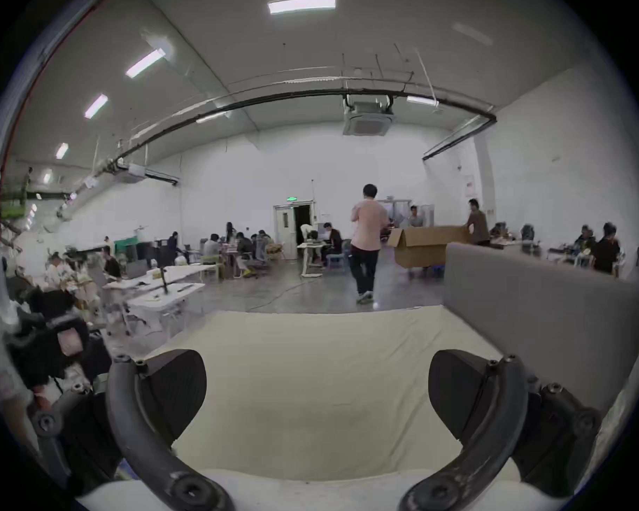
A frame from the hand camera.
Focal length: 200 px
Q1. Out of the surface at [369, 108] and the surface at [157, 161], which one is the farther away?
A: the surface at [157, 161]
B: the surface at [369, 108]
A1. A

Q2. Any idea how far the surface at [166, 278] is from the surface at [369, 108]?
A: 4.3 m
B: 1.4 m
C: 2.0 m
D: 3.0 m
A2. A

Q3. I'd like the distance from the camera to the surface at [166, 278].
A: 0.9 m
B: 1.3 m
C: 1.8 m
D: 2.5 m
A3. C

